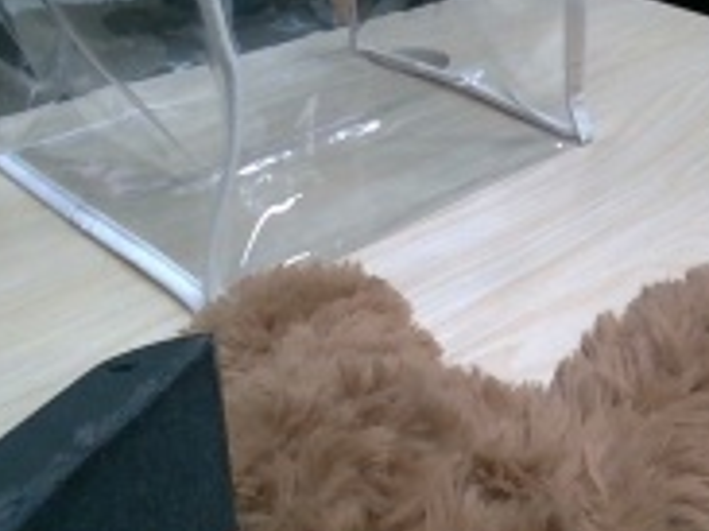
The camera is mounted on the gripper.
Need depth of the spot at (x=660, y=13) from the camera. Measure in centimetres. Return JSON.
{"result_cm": 66.0}
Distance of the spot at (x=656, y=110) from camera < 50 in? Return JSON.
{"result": true}
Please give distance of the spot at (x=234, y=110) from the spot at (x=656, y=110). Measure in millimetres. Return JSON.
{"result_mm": 295}
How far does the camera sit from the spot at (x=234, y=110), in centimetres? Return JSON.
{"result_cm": 33.2}
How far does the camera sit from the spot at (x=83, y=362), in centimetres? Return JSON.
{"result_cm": 34.7}
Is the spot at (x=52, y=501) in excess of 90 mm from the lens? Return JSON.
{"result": false}
